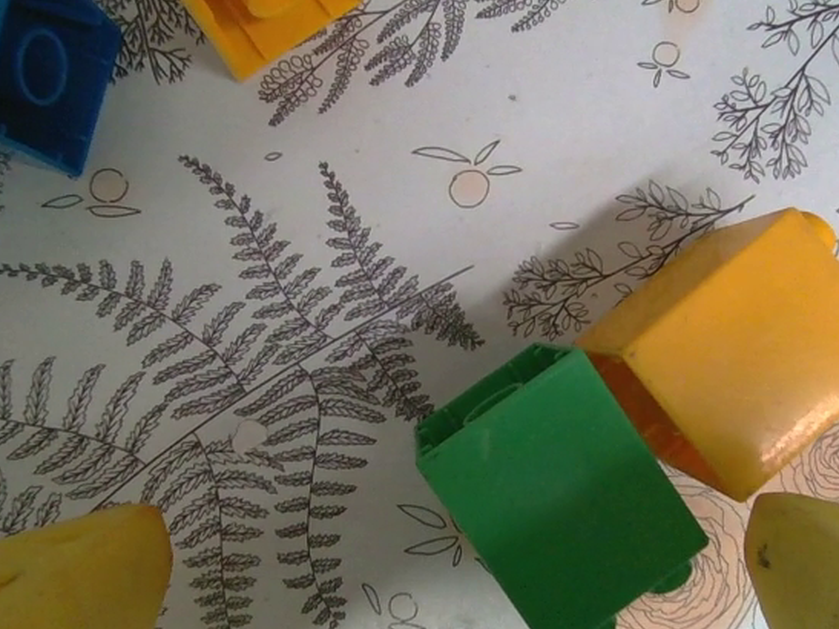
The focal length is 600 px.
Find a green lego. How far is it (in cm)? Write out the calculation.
Pixel: (543, 474)
Edges: (480, 555), (642, 442)
Size in the image = √((642 − 480)² + (555 − 442)²) = 198 px
Actual size ≈ 3.2 cm
Depth = focal length × actual size ÷ size in the image = 600 × 3.2 ÷ 198 = 9.7 cm
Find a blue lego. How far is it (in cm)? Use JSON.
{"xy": [32, 52], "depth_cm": 10.3}
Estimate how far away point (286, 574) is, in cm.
12.0
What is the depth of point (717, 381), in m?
0.095
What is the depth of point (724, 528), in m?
0.126
